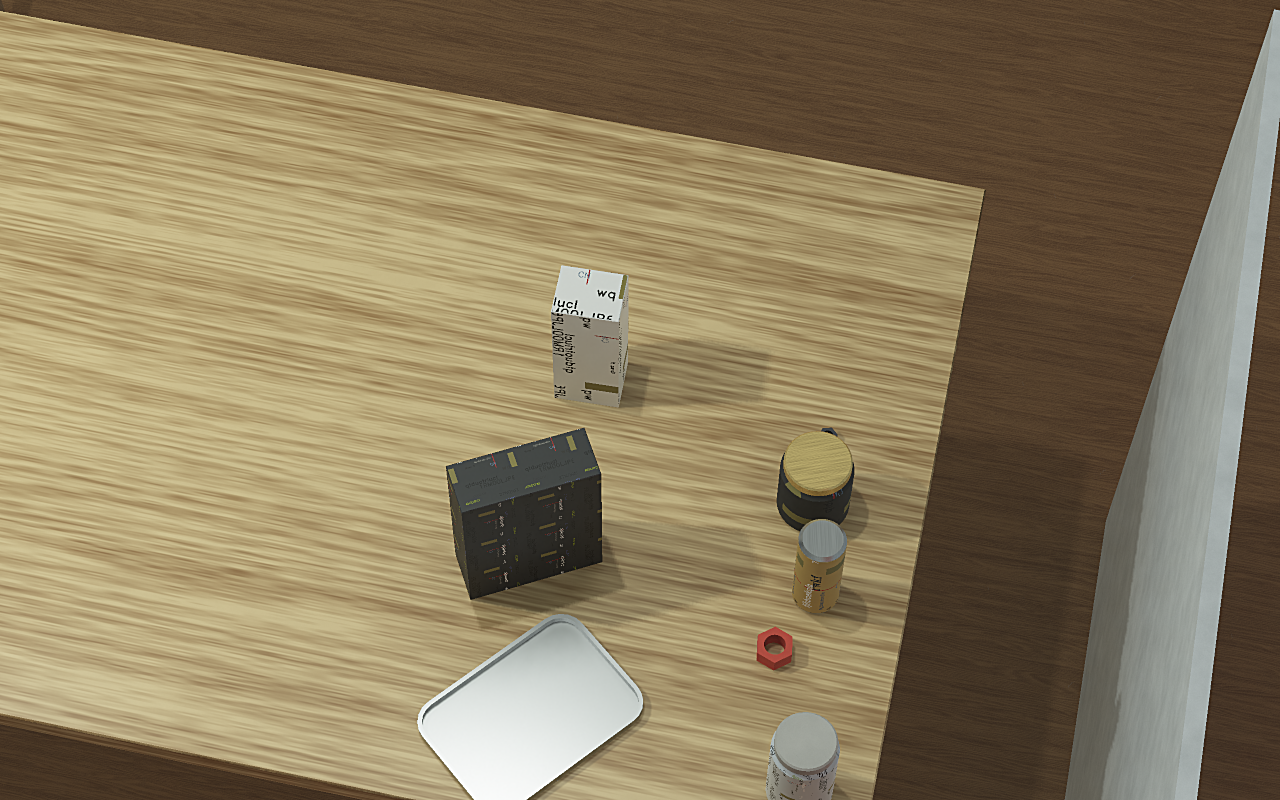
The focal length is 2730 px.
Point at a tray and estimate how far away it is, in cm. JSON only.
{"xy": [530, 712], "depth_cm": 299.7}
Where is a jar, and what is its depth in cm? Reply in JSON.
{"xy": [815, 480], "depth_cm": 303.3}
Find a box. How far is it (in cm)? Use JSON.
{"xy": [590, 335], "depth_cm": 307.0}
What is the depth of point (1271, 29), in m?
2.974
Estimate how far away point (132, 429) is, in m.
3.179
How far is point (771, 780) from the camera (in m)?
2.892
